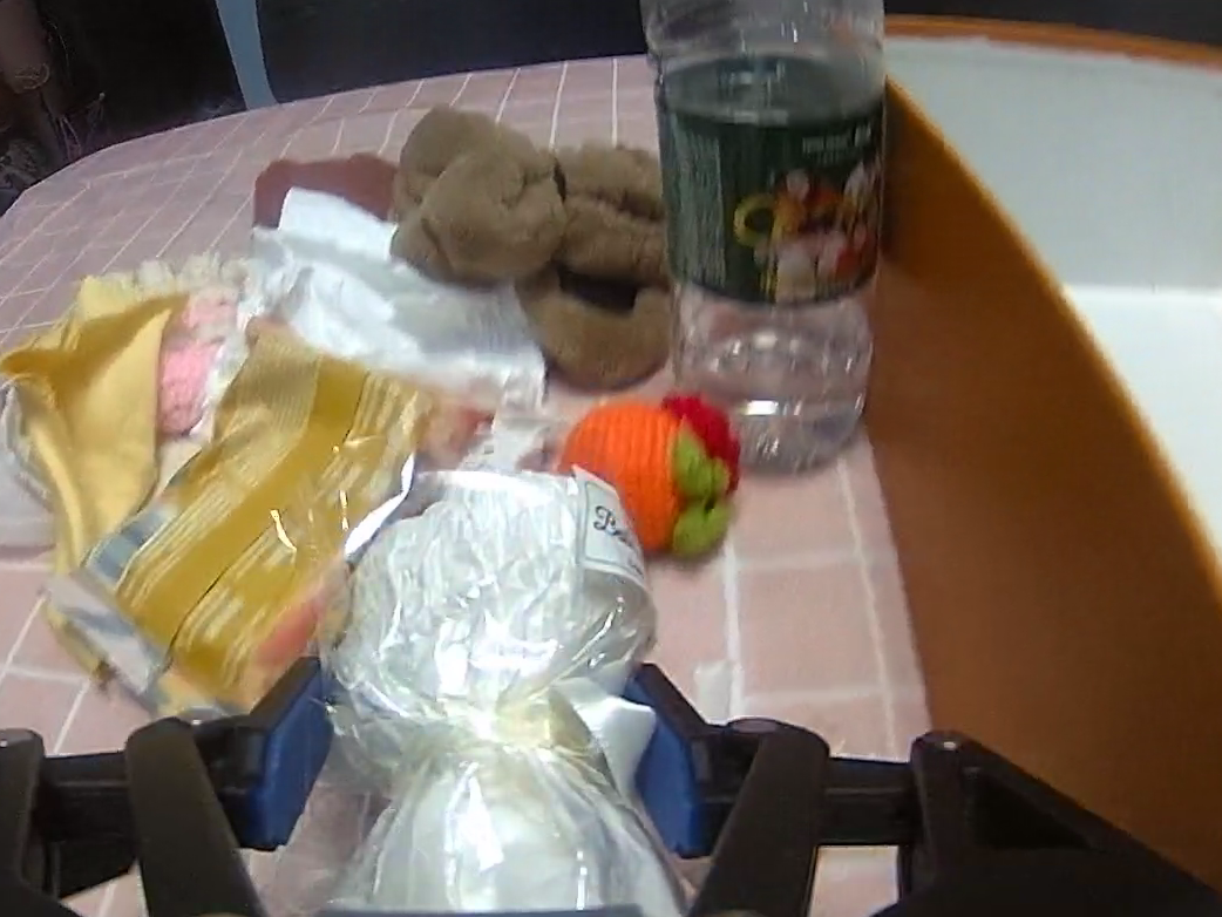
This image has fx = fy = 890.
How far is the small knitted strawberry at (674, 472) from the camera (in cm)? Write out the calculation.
True size ≈ 4.7 cm
Endpoints: (604, 403), (728, 525)
Size in pixels = √((728 - 604)² + (525 - 403)²) = 174 px
Depth = focal length · true size / size in pixels = 890 · 4.7 / 174 = 24.0 cm
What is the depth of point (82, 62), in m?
2.491
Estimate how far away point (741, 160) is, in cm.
19.5
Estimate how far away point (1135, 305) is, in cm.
28.7
